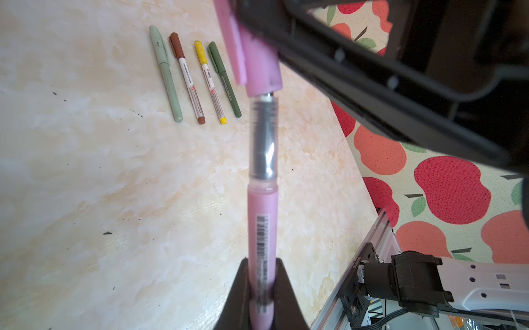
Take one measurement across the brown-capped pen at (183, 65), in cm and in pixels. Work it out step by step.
Real size ≈ 14.2 cm
Edges: (172, 33), (203, 123)
Size in pixels = sqrt((203 - 172)^2 + (123 - 33)^2) = 95 px
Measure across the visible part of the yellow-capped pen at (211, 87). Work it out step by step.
Real size ≈ 14.4 cm
Edges: (196, 40), (223, 124)
Size in pixels = sqrt((223 - 196)^2 + (124 - 40)^2) = 88 px
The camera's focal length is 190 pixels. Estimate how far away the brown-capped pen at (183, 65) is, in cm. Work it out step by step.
Distance = focal length * real size / size in pixels = 190 * 14.2 / 95 = 28.4 cm
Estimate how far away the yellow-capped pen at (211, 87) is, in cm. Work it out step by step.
Distance = focal length * real size / size in pixels = 190 * 14.4 / 88 = 31.1 cm
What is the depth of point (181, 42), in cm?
30.2
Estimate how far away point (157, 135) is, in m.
0.23
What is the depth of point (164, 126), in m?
0.24
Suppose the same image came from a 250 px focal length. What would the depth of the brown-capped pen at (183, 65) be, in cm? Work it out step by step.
Distance = focal length * real size / size in pixels = 250 * 14.2 / 95 = 37.4 cm
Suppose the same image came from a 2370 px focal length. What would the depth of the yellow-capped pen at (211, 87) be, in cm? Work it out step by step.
Distance = focal length * real size / size in pixels = 2370 * 14.4 / 88 = 387.8 cm
